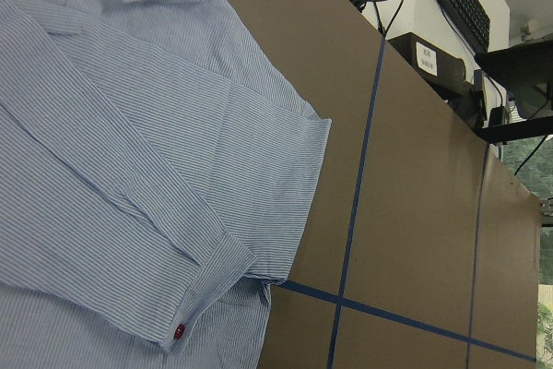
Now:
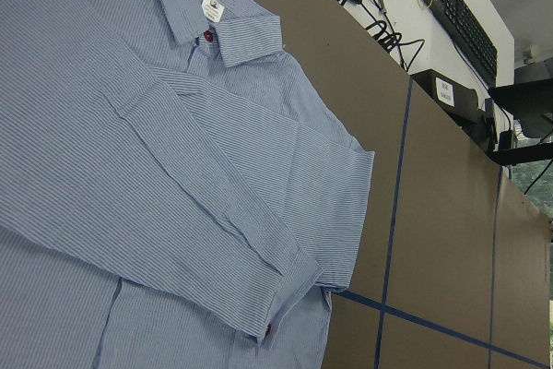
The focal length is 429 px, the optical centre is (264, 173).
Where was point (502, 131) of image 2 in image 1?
[493, 107]
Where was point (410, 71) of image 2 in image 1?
[388, 36]
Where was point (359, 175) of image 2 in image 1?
[311, 147]
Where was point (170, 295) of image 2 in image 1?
[34, 293]
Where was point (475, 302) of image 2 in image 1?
[452, 291]
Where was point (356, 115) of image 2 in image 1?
[311, 76]
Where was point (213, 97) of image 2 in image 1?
[106, 41]
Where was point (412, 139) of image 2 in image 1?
[382, 108]
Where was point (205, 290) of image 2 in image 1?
[88, 285]
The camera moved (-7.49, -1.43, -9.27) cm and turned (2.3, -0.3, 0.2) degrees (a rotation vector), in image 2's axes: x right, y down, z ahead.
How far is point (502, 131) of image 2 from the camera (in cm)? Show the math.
In image 1: (493, 107)
Lens distortion: small
Corrected for the turn = (493, 107) rotated by (-2.3, 0.3, -0.2) degrees = (494, 124)
Shift in x = 494 − 502 = -8 px, too small to triangulate
Estimated depth ≈ 133.2 cm
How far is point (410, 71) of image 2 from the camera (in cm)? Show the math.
In image 1: (388, 36)
Lens distortion: small
Corrected for the turn = (388, 36) rotated by (-2.3, 0.3, -0.2) degrees = (389, 54)
Shift in x = 389 − 410 = -21 px
Pixels from centre = 389 − 264 = 125 px
Depth = (focal length × move right − pixels from centre × move ahead) / shift = (429 × (-7.49) − 125 × (-9.27)) / (-21) = (-3213.21 − (-1158.75)) / (-21) = -2054.46 / (-21) = 97.8 cm
